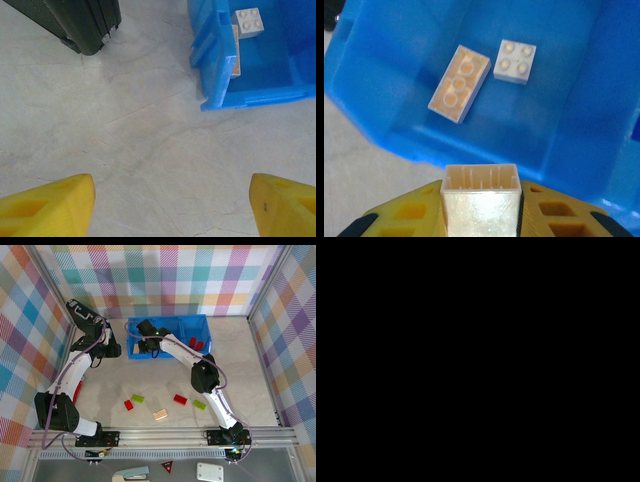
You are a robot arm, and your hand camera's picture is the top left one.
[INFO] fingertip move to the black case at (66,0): left by 7 cm, then up by 7 cm, then forward by 10 cm
